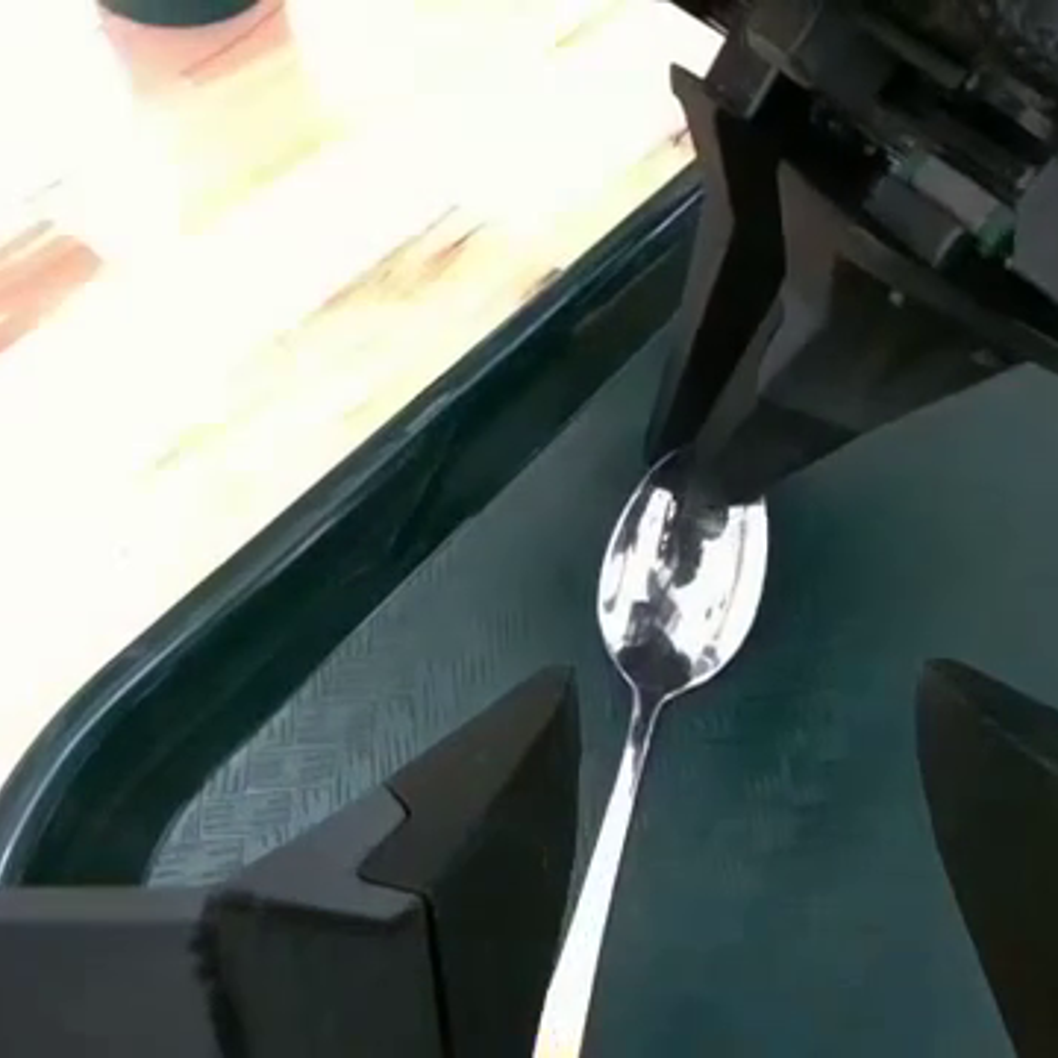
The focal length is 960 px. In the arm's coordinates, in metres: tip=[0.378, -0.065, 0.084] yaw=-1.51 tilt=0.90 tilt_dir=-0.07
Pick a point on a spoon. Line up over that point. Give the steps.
Spoon: pixel (686, 556)
Where the gripper would land: (636, 876)
Error right in the picture ~ 0.008 m
Error up in the picture ~ 0.062 m
Picture right, in the arm's axes = (cos(yaw), sin(yaw)) = (cos(-1.51), sin(-1.51)) = (0.061, -0.998)
Picture up, in the arm's axes = (-sin(yaw), cos(yaw)) = (0.998, 0.061)
Move = error right * picture right + error up * picture up = 0.008 * (0.061, -0.998) + 0.062 * (0.998, 0.061) = (0.062, -0.004) m
Target = tip + move = (0.378, -0.065) + (0.062, -0.004) = (0.440, -0.069) m
Length of the move = sqrt(0.062**2 + (-0.004)**2) = 0.062 m
Lined up before the move (within 0.02 m)? 0.062 >= 0.02, so no
